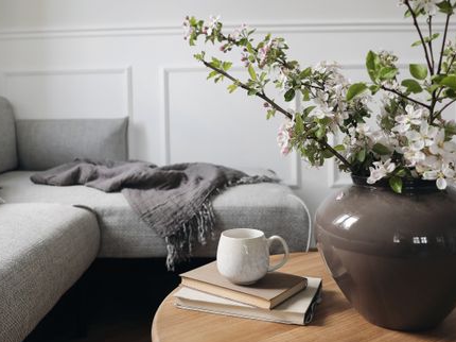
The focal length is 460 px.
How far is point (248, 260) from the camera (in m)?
0.723
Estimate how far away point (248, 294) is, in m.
0.728
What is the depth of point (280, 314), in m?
0.701
